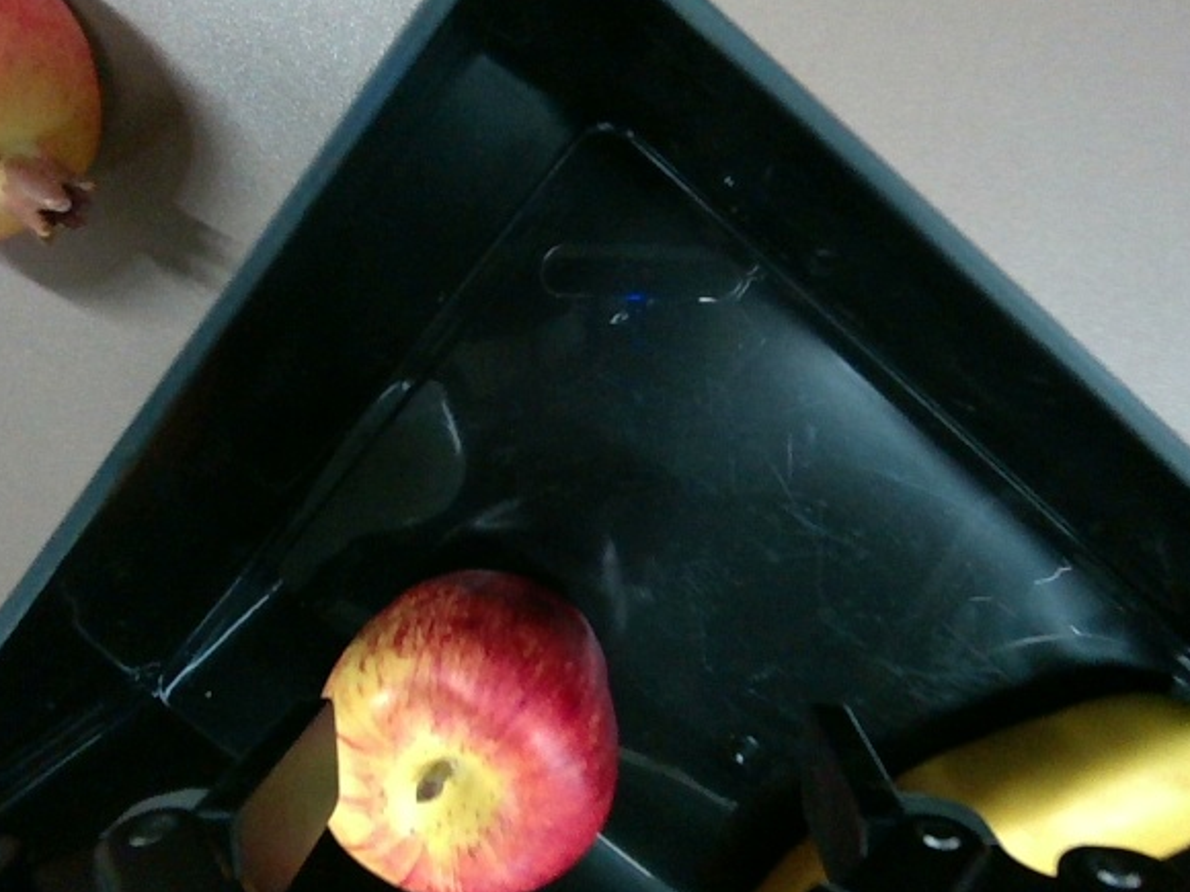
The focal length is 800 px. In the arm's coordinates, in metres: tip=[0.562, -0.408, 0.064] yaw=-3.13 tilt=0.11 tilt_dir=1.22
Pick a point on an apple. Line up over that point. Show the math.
Apple: at (470, 692)
Going straight down, the gripper lands at: (574, 723)
Gap right in the picture ≈ -0.022 m
Gap up in the picture ≈ 0.010 m
Picture right, in the arm's axes = (cos(yaw), sin(yaw)) = (cos(-3.13), sin(-3.13)) = (-1.000, -0.012)
Picture up, in the arm's axes = (-sin(yaw), cos(yaw)) = (0.012, -1.000)
Move = gap right * picture right + gap up * picture up = -0.022 * (-1.000, -0.012) + 0.010 * (0.012, -1.000) = (0.022, -0.010) m
Goal = tip + move = (0.562, -0.408) + (0.022, -0.010) = (0.584, -0.418) m
Length of the move = sqrt(0.022^2 + (-0.010)^2) = 0.024 m
Lined up already (within 0.02 m)? 0.024 >= 0.02, so no
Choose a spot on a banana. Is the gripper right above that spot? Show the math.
Banana: at (1143, 774)
Going straight down, the gripper lands at: (574, 723)
Gap right in the picture ≈ 0.141 m
Gap up in the picture ≈ -0.031 m
Picture right, in the arm's axes = (cos(yaw), sin(yaw)) = (cos(-3.13), sin(-3.13)) = (-1.000, -0.012)
Picture up, in the arm's axes = (-sin(yaw), cos(yaw)) = (0.012, -1.000)
Move = gap right * picture right + gap up * picture up = 0.141 * (-1.000, -0.012) + (-0.031) * (0.012, -1.000) = (-0.141, 0.029) m
Goal = tip + move = (0.562, -0.408) + (-0.141, 0.029) = (0.421, -0.379) m
Length of the move = sqrt((-0.141)^2 + 0.029^2) = 0.144 m
Lined up (within 0.02 m)? 0.144 >= 0.02, so no
